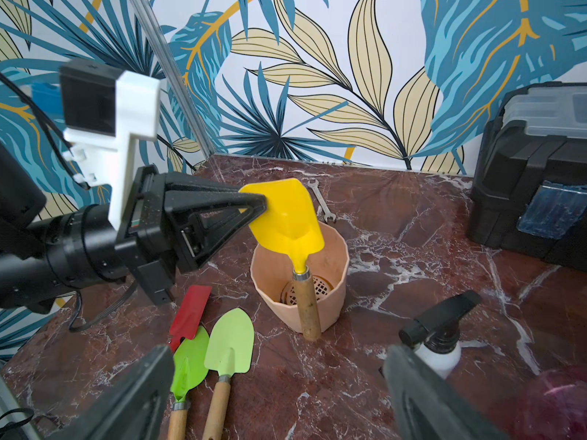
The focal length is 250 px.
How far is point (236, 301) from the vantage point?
0.461 meters

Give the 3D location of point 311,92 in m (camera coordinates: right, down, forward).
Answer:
(0.041, -0.291, 0.608)

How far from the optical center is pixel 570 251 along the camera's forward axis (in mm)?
370

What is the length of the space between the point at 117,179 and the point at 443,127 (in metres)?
0.602

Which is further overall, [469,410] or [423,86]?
[423,86]

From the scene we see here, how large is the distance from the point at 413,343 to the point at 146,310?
49.0 cm

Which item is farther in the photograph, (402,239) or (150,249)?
(402,239)

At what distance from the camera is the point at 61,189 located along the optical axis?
54.1cm

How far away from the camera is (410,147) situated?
23.62 inches

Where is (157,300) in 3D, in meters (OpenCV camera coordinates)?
(-0.101, 0.055, 0.177)

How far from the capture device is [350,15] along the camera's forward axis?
1.571ft

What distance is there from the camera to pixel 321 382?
1.156 feet

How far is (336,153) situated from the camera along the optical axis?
0.691m

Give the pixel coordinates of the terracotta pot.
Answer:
[276, 290]

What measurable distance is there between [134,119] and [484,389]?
44.7 centimetres

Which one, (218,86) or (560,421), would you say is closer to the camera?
(560,421)

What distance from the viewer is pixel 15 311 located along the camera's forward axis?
0.512 m

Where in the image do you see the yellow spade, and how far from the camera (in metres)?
[287,217], 0.228 metres
